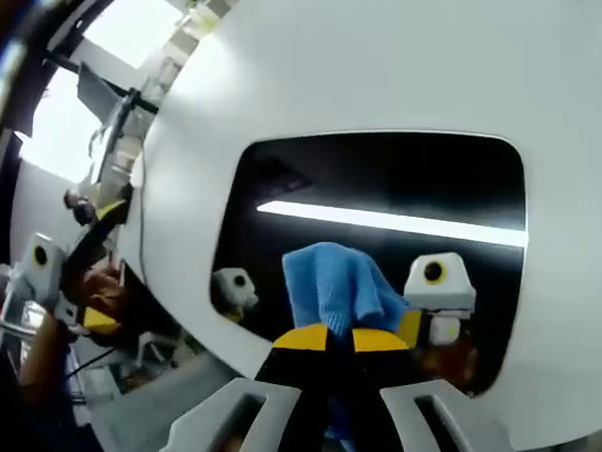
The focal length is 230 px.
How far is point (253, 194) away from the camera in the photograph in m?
0.19

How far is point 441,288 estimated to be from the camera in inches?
4.02

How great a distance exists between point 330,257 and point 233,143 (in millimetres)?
180

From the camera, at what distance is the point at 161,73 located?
312.7cm

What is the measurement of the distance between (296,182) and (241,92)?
18.2cm

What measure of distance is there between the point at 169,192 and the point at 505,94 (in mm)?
404

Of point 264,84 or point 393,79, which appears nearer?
point 393,79

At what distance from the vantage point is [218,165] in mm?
240

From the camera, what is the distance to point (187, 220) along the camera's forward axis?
0.832 ft

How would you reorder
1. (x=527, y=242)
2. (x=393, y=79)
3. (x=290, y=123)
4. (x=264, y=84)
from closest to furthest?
(x=527, y=242), (x=393, y=79), (x=290, y=123), (x=264, y=84)

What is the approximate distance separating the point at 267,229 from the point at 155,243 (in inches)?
9.26

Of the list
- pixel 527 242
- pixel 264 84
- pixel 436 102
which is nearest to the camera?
pixel 527 242

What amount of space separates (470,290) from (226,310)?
18.3 cm

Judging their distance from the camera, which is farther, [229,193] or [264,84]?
[264,84]

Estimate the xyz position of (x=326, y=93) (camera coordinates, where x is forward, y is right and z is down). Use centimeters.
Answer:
(17.9, 2.0, -11.7)

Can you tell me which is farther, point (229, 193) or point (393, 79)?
point (229, 193)

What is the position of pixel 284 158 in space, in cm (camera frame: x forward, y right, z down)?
(18.1, -1.4, -5.5)

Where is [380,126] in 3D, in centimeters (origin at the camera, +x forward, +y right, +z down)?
(14.5, 5.4, -7.1)

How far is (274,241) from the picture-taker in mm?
169

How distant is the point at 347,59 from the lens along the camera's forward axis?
6.96 inches

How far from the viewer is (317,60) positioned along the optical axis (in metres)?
0.20

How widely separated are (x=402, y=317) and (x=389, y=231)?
0.05 m

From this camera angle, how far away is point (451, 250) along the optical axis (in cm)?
10.4
